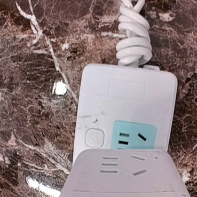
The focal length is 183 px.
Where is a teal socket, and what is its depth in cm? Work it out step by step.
Position in the image: (135, 135)
Opposite edges: (112, 134), (155, 139)
Size in the image = √((155 − 112)² + (139 − 134)²) = 43 px
Real size ≈ 3.4 cm
Distance = focal length × real size ÷ size in the image = 183 × 3.4 ÷ 43 = 14.5 cm
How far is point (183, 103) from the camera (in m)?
0.17
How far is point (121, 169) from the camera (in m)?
0.08
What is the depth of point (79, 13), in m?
0.17
